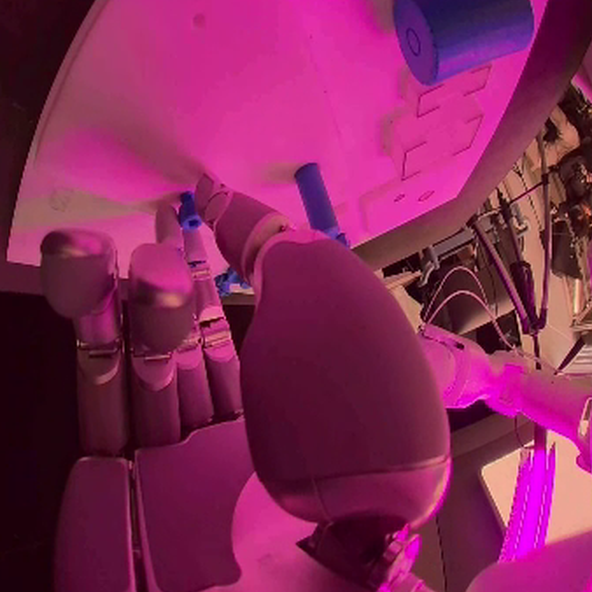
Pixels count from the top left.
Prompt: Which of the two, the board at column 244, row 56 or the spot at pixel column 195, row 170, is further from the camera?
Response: the spot at pixel column 195, row 170

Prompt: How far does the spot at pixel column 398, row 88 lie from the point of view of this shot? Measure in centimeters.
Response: 11.1 centimeters

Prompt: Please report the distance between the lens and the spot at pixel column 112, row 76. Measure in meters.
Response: 0.052 meters

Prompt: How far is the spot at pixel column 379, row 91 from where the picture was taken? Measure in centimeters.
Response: 11.0 centimeters

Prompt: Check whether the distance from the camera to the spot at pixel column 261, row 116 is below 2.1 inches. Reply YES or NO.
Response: NO

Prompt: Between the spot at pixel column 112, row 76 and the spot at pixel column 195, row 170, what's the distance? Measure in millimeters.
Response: 63 millimeters

